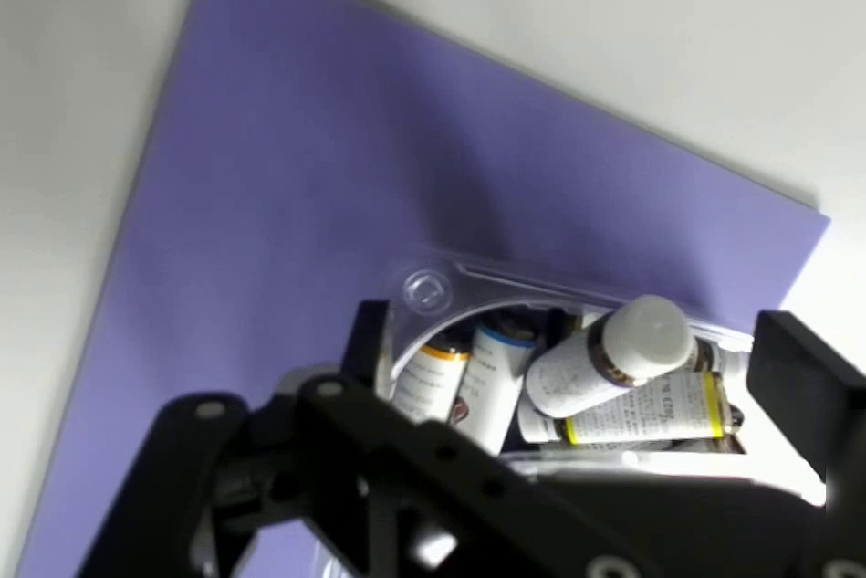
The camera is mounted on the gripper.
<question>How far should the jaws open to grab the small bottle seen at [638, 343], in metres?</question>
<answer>0.024 metres</answer>
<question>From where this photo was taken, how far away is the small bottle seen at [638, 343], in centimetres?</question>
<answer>20.6 centimetres</answer>
